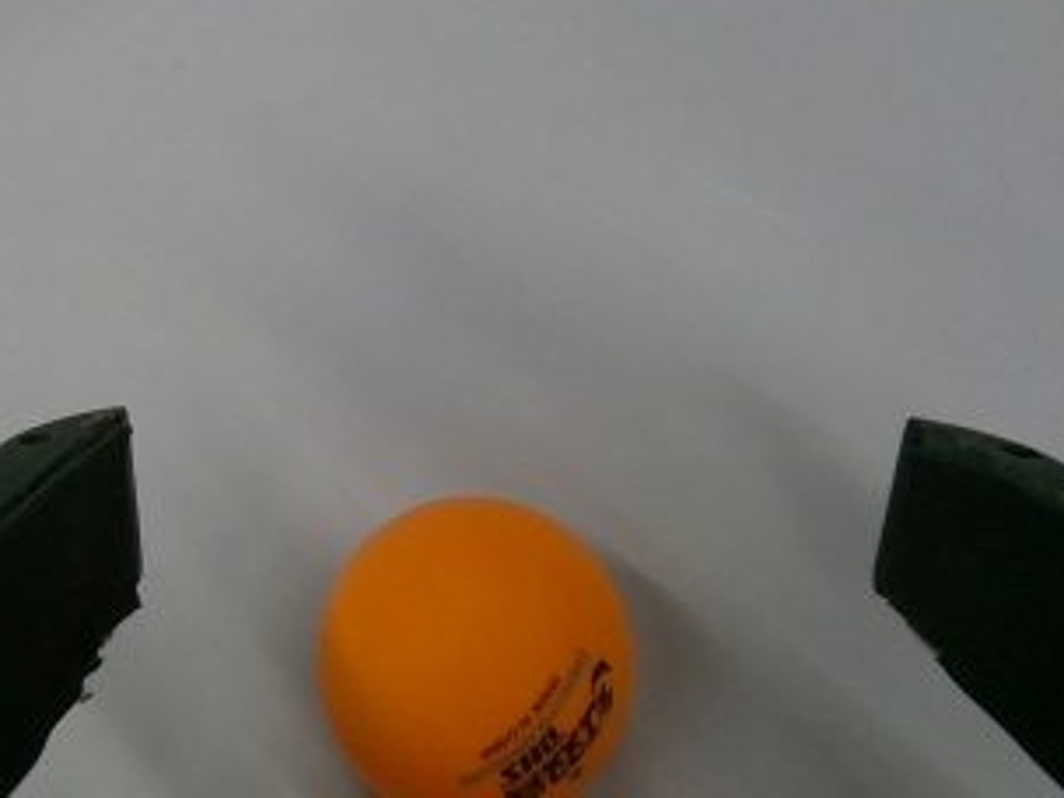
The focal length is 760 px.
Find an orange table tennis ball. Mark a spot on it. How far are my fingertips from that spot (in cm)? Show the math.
Where the fingertips would meet: pixel (488, 436), depth ~ 11.2 cm
Orange table tennis ball: pixel (474, 645), depth ~ 8.3 cm
Forward = object depth - fingertip depth = 8.3 - 11.2 = -2.9 cm
Right of the fingertips ~ -0.4 cm
Down from the fingertips ~ 2.1 cm
Distance = sqrt(forward**2 + right**2 + down**2) = sqrt((-2.9)**2 + (-0.4)**2 + 2.1**2) = 3.6 cm
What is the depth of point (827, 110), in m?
0.16
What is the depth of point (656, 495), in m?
0.12
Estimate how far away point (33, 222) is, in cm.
15.9
